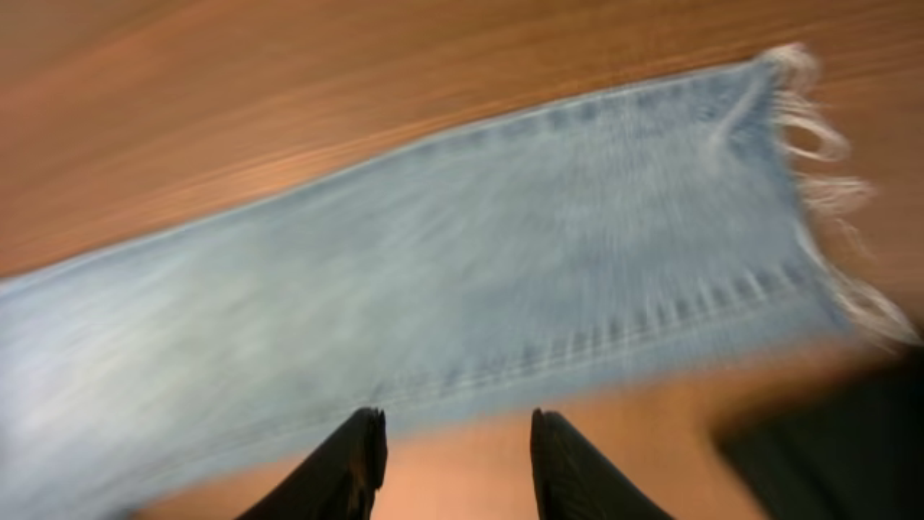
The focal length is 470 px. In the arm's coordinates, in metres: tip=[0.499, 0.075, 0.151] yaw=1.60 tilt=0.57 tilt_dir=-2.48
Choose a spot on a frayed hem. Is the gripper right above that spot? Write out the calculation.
Frayed hem: pixel (823, 145)
Going straight down, the gripper lands at: (568, 330)
Error right in the image ≈ 0.113 m
Error up in the image ≈ 0.089 m
Image right, in the arm's axes = (cos(yaw), sin(yaw)) = (cos(1.60), sin(1.60)) = (-0.029, 1.000)
Image up, in the arm's axes = (-sin(yaw), cos(yaw)) = (-1.000, -0.029)
Move = error right * image right + error up * image up = 0.113 * (-0.029, 1.000) + 0.089 * (-1.000, -0.029) = (-0.092, 0.110) m
New position = tip + move = (0.499, 0.075) + (-0.092, 0.110) = (0.407, 0.185) m
Length of the move = sqrt((-0.092)^2 + 0.110^2) = 0.143 m
Lined up (within 0.02 m)? 0.143 >= 0.02, so no
